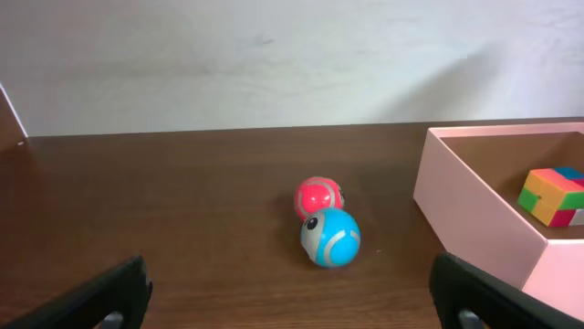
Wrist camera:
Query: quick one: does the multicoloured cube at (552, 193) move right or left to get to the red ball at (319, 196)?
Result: Left.
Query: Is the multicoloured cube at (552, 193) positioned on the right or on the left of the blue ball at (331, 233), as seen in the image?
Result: Right.
